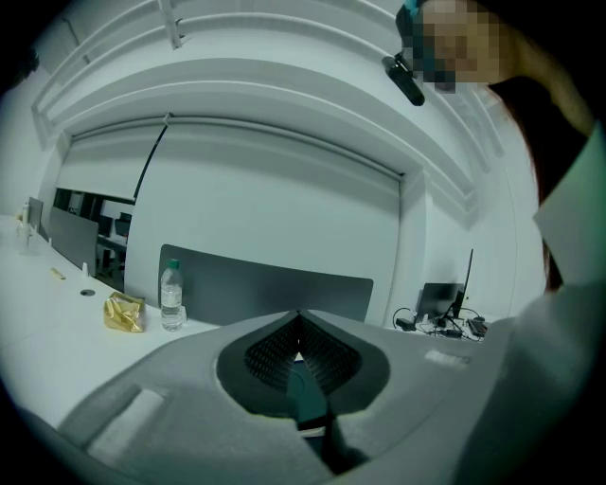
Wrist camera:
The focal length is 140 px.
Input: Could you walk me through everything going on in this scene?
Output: A wide, round fisheye view looks over a gripper with dark jaws towards a white room with a long white table. On the table are a clear bottle with a green cap, a crumpled gold-coloured packet and, off to the right, a dark screen with a tangle of cables. Part of a person, with the face blurred out, leans in at the upper right.
Input: Give me the range from the camera to the bottle at (171, 295).
Output: 12.6 inches
Input: Who's farther from the camera here, the surface at (222, 297) or the surface at (259, 197)?
Output: the surface at (259, 197)
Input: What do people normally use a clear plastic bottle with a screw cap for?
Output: It is normally used to hold and carry drinks such as water.
Input: So how far away from us is the surface at (310, 237) in this picture?
Output: 31.1 inches
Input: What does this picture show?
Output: It shows a gripper's fisheye view of a white room with a few items on a table and a person at the upper right.
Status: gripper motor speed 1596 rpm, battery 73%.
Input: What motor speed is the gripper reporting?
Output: The gripper reports a motor speed of 1596 rpm.
